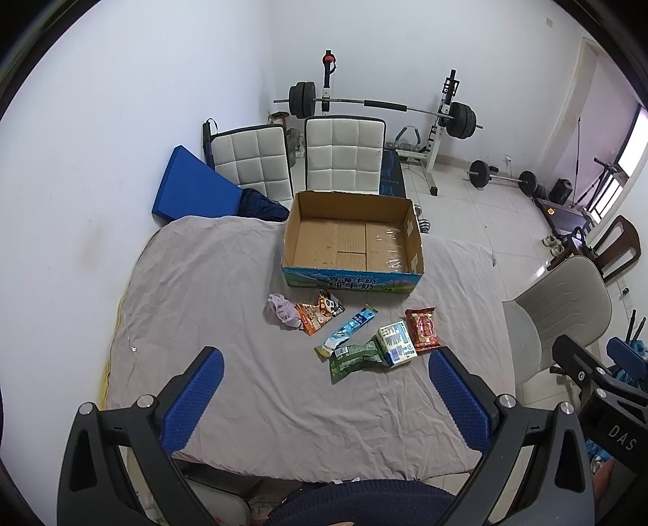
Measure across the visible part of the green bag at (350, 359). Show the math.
Real span ≈ 13.2 cm
Endpoints: (329, 367), (383, 349)
Span in the image = √((383 - 329)² + (367 - 349)²) = 57 px
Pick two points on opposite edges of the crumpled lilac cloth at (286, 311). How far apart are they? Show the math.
Real span ≈ 10.5 cm
Endpoints: (273, 293), (299, 328)
Span in the image = √((299 - 273)² + (328 - 293)²) = 44 px
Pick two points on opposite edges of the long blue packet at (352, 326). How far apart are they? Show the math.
Real span ≈ 17.6 cm
Endpoints: (320, 354), (374, 308)
Span in the image = √((374 - 320)² + (354 - 308)²) = 71 px
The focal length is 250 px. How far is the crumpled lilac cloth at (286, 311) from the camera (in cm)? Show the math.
Depth = focal length · real span / span in the image = 250 · 10.5 / 44 = 59.7 cm
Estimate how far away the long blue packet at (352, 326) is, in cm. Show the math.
Depth = focal length · real span / span in the image = 250 · 17.6 / 71 = 62.0 cm
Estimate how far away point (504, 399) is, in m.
0.067
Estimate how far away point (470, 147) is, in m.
2.026
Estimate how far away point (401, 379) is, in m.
0.524
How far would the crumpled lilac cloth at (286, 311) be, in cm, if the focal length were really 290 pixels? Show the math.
Depth = focal length · real span / span in the image = 290 · 10.5 / 44 = 69.2 cm
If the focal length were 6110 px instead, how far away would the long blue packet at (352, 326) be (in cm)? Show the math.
Depth = focal length · real span / span in the image = 6110 · 17.6 / 71 = 1514.6 cm
